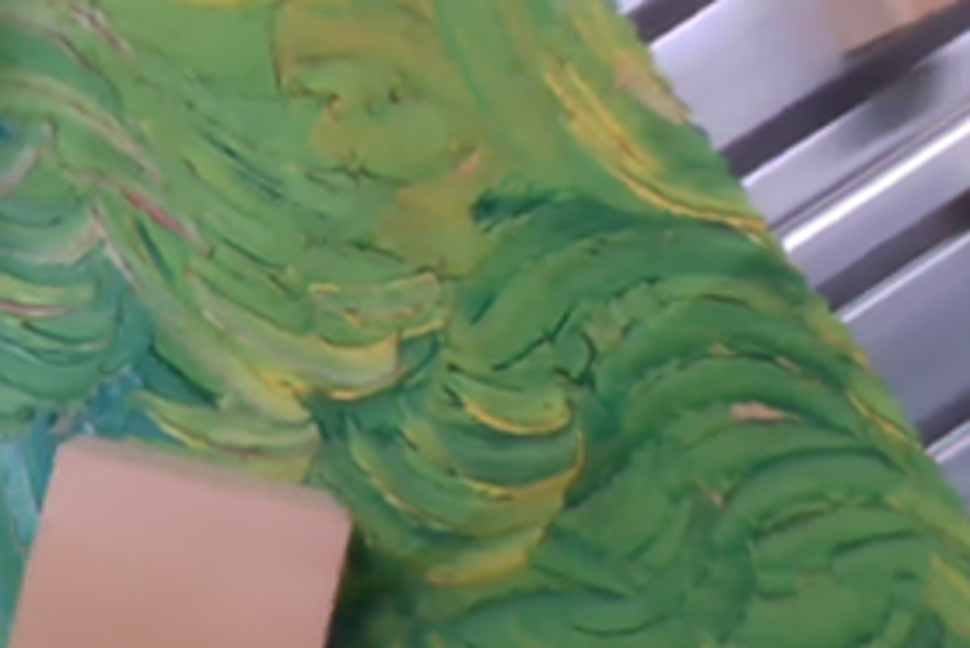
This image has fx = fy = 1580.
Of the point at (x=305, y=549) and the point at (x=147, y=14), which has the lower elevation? It's the point at (x=147, y=14).
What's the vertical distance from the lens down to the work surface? The camera is at 376 mm.
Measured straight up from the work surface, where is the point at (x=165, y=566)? It's 60 mm up.
